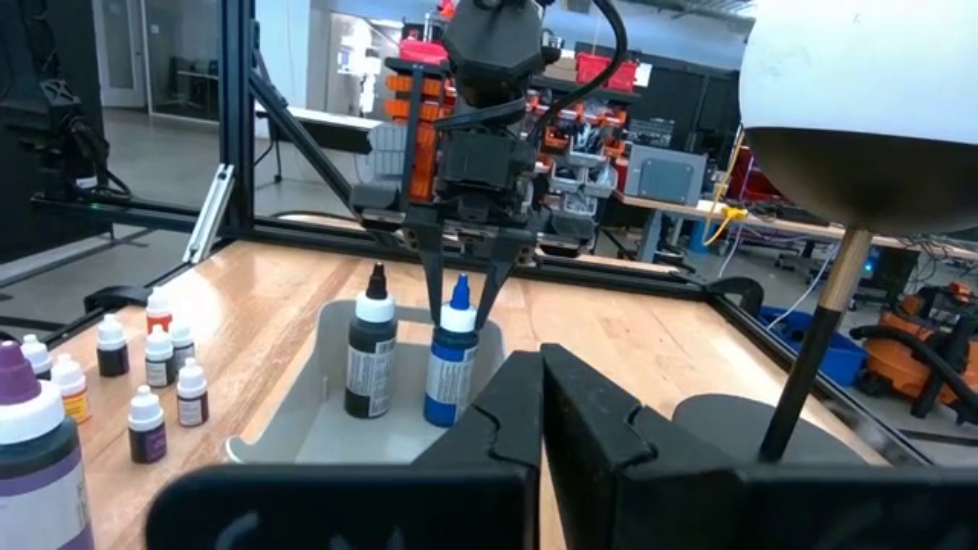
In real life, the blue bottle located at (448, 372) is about 0.12 m long.
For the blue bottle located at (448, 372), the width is 0.03 m.
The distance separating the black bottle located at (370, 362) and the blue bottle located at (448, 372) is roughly 0.06 m.
